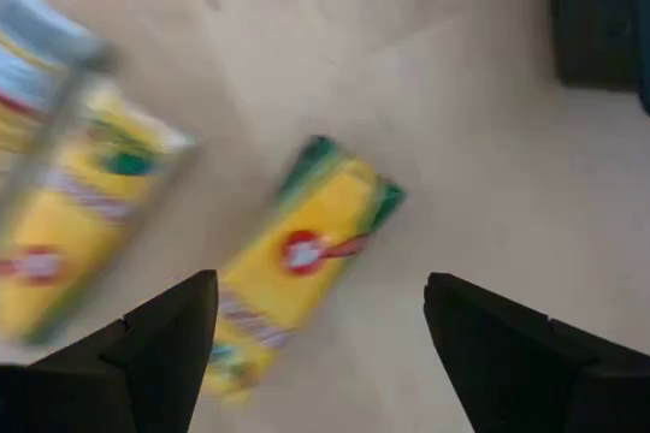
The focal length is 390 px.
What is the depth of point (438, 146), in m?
0.133
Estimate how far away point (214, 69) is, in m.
0.136
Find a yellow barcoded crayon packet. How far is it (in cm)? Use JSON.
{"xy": [336, 200], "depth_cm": 12.0}
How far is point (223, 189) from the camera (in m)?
0.143
